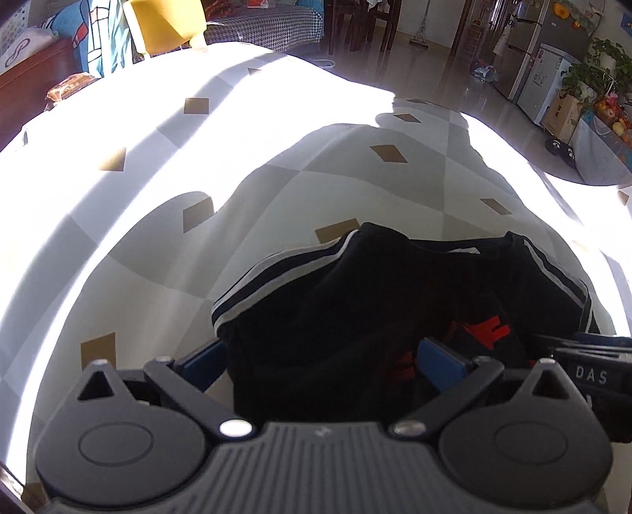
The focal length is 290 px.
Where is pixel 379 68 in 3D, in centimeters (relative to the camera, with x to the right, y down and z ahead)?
(43.6, -156.9, 184.0)

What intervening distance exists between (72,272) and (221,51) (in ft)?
1.967

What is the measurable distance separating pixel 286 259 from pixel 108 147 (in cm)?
32.3

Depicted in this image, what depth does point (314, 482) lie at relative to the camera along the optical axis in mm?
45

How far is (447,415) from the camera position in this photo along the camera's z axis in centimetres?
6.4

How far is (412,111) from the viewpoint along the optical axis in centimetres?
53.3

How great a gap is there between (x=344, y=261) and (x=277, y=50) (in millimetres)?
1471

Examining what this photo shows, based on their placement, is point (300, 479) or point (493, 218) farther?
point (493, 218)

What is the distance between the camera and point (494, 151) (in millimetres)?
513

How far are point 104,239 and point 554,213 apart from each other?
71.4cm

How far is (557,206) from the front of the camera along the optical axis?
0.471 metres

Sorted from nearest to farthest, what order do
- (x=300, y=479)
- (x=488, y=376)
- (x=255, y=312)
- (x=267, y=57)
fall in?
(x=300, y=479), (x=488, y=376), (x=255, y=312), (x=267, y=57)

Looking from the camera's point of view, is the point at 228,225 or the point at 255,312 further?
the point at 228,225

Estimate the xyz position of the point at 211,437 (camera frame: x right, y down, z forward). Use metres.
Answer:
(-0.027, 0.040, 0.059)

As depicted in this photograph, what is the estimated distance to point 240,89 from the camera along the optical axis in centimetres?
46.5

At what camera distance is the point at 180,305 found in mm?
227

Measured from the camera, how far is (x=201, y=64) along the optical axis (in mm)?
457

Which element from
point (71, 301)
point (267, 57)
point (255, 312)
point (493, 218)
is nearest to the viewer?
point (255, 312)

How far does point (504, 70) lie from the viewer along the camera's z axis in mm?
2088

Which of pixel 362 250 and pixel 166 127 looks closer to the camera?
pixel 362 250

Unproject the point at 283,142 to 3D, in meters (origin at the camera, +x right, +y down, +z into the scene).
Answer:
(-0.059, -0.194, 0.408)

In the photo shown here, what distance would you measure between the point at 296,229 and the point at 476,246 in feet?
0.546

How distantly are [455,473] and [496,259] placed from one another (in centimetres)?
23.9
